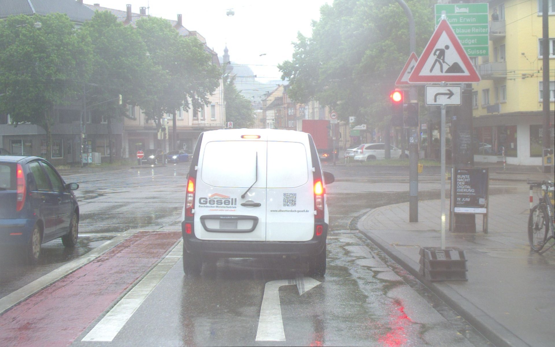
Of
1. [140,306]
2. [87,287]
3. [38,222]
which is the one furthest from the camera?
[38,222]

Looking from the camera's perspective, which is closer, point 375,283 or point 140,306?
point 140,306

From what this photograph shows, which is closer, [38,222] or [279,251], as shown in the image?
[279,251]

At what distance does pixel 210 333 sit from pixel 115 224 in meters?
1.64

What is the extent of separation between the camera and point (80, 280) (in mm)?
11657

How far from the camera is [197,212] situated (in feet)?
36.9

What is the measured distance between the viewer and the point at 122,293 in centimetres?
1090

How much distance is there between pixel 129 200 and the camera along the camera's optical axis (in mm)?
11333

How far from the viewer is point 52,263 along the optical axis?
1297cm

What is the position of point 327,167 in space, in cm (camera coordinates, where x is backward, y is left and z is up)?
(-1142, -60, 3)

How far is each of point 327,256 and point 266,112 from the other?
5.91 ft

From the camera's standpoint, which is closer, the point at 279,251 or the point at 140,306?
the point at 140,306

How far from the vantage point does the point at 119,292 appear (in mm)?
10967

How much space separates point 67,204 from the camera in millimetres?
13064

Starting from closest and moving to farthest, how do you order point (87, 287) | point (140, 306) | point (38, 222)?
point (140, 306) < point (87, 287) < point (38, 222)

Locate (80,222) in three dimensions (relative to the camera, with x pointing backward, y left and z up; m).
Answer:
(-15.40, 3.03, -0.81)

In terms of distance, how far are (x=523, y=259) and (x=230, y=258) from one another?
329 cm

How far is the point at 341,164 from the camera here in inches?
446

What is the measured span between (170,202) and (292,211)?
4.61 feet

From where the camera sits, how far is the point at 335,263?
11322 millimetres

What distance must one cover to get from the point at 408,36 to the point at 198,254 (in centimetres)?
922

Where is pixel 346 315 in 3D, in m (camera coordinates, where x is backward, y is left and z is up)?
(-9.52, -0.68, -1.39)

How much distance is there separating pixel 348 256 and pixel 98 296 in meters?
2.85
